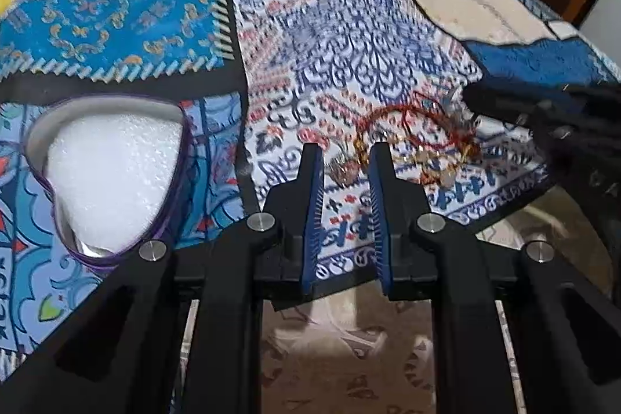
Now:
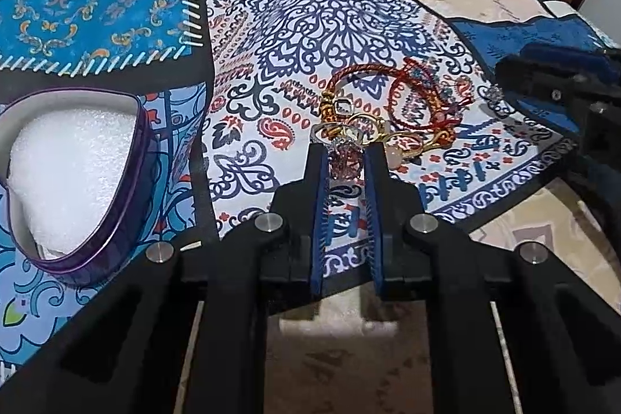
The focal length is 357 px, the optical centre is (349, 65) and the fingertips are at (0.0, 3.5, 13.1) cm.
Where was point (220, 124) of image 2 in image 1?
[262, 133]
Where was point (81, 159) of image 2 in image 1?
[124, 161]
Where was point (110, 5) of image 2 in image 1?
[141, 14]
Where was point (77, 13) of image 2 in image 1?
[108, 20]
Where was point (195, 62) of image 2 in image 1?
[228, 73]
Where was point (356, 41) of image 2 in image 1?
[382, 60]
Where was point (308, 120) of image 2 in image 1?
[342, 130]
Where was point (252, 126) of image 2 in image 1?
[292, 134]
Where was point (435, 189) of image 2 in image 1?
[453, 193]
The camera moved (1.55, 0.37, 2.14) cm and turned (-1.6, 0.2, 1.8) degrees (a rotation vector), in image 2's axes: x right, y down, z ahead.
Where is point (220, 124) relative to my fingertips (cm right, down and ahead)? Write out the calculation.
In image 1: (262, 133)
Lens distortion: too large to triangulate
Depth ≈ 15.3 cm
Right of the camera ≈ -5.9 cm
Down from the camera ≈ 2.7 cm
From the fingertips = (right, down, depth) - fingertips = (-5.9, 2.7, 15.3) - (0.0, 3.5, 13.1) = (-5.9, -0.8, 2.2) cm
Between the fingers? no
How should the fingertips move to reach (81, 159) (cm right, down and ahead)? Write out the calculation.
In image 1: (124, 161)
Lens distortion: too large to triangulate
Depth ≈ 13.3 cm
Right of the camera ≈ -13.0 cm
Down from the camera ≈ 4.6 cm
From the fingertips = (right, down, depth) - fingertips = (-13.0, 4.6, 13.3) - (0.0, 3.5, 13.1) = (-13.0, 1.1, 0.2) cm
Between the fingers? no
